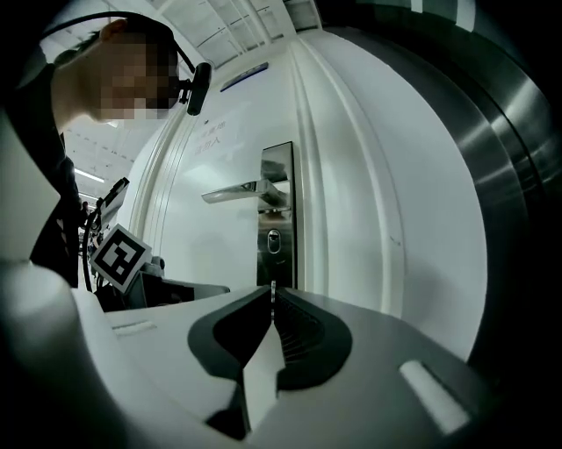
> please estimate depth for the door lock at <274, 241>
21 cm.
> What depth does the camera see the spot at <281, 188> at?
23 cm.
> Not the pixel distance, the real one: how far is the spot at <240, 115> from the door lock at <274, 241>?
43 cm.
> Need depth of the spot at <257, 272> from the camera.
21 cm.
